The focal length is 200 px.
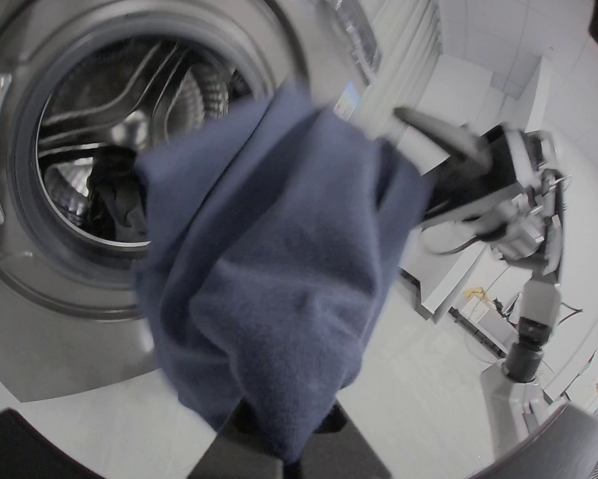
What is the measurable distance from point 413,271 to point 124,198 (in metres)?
2.650

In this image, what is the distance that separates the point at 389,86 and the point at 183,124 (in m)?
1.684

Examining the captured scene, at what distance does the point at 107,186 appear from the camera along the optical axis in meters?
0.279

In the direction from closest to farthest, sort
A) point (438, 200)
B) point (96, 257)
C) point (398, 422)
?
1. point (438, 200)
2. point (96, 257)
3. point (398, 422)

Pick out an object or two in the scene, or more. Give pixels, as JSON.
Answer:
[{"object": "garment", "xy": [276, 263]}]

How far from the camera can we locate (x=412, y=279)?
7.657ft

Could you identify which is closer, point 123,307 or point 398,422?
point 123,307

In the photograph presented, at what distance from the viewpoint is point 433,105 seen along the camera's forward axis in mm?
1843

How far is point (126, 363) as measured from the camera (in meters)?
0.269

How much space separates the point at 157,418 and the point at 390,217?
543mm

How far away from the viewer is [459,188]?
13.1 centimetres

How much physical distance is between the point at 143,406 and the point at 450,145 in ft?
2.000

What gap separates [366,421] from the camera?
1.633 ft

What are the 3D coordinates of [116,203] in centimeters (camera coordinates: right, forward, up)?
(-31.4, 27.1, 6.7)

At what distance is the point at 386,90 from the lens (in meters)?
1.347

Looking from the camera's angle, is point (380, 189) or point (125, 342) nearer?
point (380, 189)

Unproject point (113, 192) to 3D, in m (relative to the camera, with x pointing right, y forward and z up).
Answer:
(-0.334, 0.277, 0.090)

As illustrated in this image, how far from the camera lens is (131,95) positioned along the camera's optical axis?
0.273m
